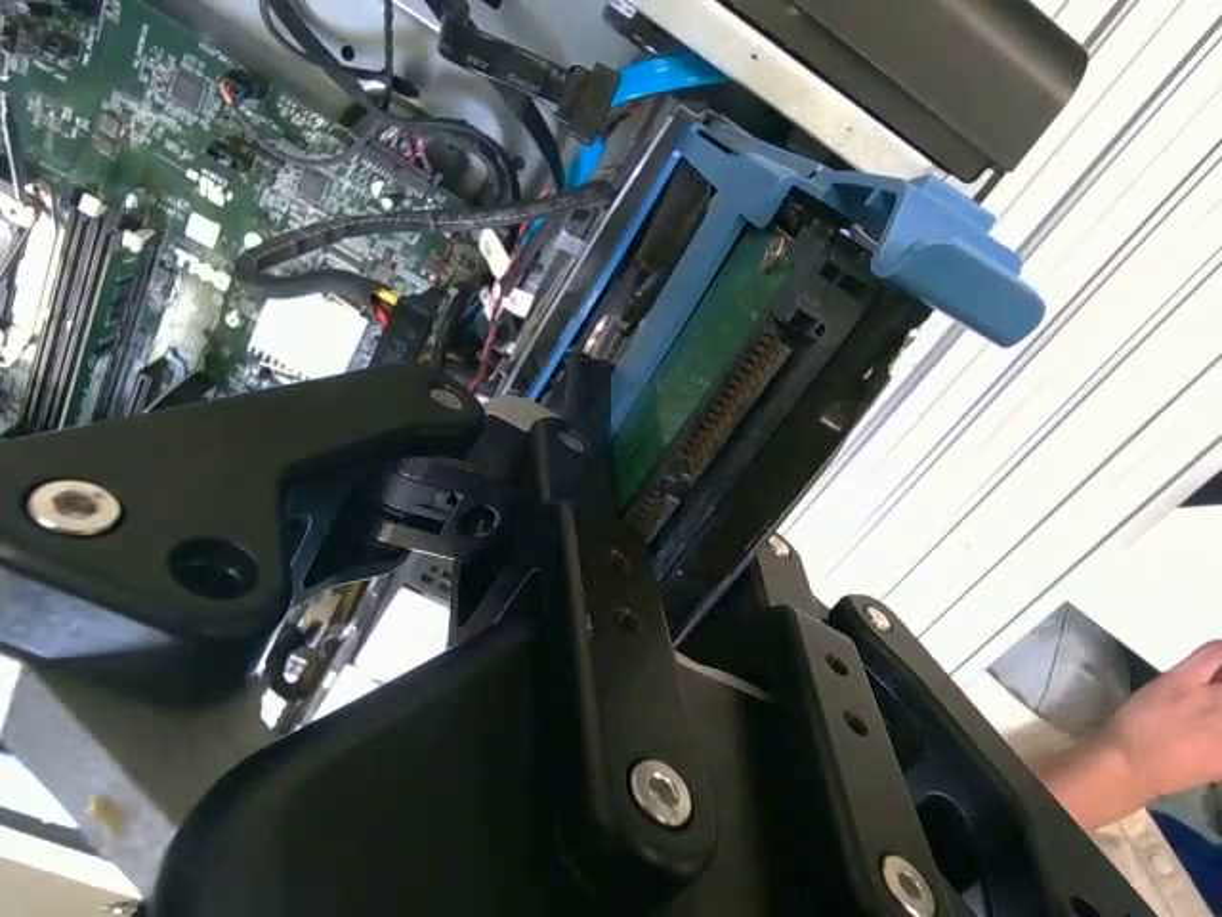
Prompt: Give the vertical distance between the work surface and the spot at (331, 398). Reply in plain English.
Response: Its height is 269 millimeters.

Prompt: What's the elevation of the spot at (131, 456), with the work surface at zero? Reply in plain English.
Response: Its height is 293 millimeters.

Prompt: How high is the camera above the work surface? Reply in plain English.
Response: It's 355 millimeters up.

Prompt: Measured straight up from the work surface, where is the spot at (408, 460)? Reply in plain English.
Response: It's 269 millimeters up.

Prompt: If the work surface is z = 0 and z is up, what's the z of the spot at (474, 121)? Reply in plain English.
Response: It's 0 millimeters up.

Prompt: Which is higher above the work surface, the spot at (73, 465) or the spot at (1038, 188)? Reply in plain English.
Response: The spot at (73, 465) is higher.

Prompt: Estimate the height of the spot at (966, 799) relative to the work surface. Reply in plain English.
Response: It's 294 millimeters up.

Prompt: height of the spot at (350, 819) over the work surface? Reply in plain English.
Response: It's 319 millimeters up.

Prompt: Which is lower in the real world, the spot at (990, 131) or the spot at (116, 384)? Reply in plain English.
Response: The spot at (116, 384) is lower.

